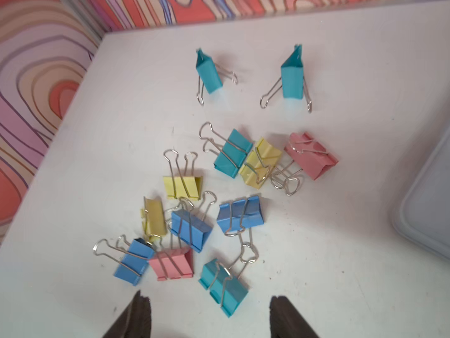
Told to pick the object farther right in the photo, which should the robot choose: the blue clip at (239, 216) or the pink clip at (310, 155)? -> the pink clip
Does a push to the left in the image carry the blue clip at (239, 216) toward or away from the pink clip at (310, 155)? -> away from
